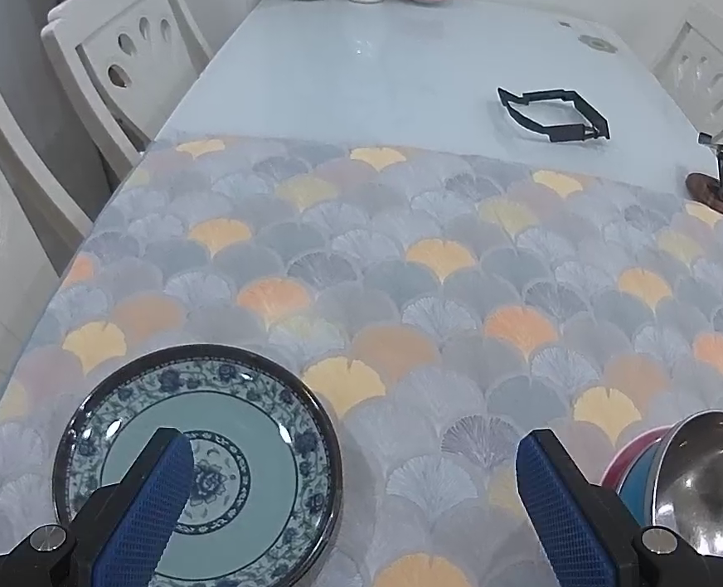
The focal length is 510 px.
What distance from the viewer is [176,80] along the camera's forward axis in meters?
0.76

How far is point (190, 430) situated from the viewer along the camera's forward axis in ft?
0.98

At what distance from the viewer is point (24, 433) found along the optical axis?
297mm

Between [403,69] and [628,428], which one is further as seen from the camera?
[403,69]

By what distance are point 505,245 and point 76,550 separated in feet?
1.39

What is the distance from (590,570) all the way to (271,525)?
0.23m

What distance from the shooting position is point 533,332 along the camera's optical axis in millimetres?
381

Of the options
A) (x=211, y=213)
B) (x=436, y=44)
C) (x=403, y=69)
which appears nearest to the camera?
(x=211, y=213)

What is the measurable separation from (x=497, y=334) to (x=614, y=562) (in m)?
0.32

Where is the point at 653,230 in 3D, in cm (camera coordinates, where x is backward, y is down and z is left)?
(-46.9, -6.7, -30.6)

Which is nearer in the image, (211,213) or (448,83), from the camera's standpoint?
(211,213)

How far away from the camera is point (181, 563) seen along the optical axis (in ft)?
0.80

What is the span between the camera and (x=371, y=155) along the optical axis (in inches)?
20.36

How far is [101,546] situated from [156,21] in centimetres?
85.9

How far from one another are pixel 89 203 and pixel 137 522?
4.994 feet

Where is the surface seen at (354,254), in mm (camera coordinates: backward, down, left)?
(-425, -32, 6)

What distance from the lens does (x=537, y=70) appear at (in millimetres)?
738

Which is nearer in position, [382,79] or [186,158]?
[186,158]

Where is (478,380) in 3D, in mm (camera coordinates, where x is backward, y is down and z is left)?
(-351, 62, -83)

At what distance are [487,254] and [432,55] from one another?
1.503ft

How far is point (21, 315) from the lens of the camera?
18.29 inches

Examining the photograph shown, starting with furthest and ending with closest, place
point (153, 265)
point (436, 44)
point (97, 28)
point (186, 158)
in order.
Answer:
1. point (436, 44)
2. point (97, 28)
3. point (186, 158)
4. point (153, 265)

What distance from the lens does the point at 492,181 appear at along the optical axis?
499 mm
